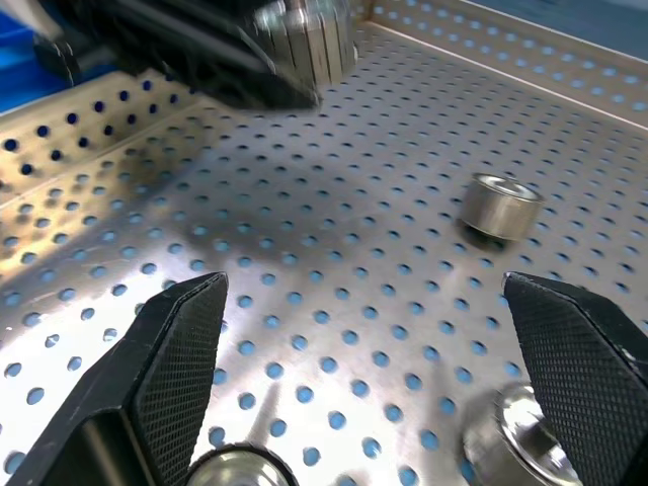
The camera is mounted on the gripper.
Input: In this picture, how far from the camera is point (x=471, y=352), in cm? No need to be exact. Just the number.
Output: 17
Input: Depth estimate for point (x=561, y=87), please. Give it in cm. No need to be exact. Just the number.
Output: 32
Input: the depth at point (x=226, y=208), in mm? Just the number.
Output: 211
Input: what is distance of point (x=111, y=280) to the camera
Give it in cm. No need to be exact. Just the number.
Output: 18
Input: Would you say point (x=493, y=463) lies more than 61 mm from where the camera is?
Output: Yes
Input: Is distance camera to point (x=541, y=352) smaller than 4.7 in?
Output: Yes
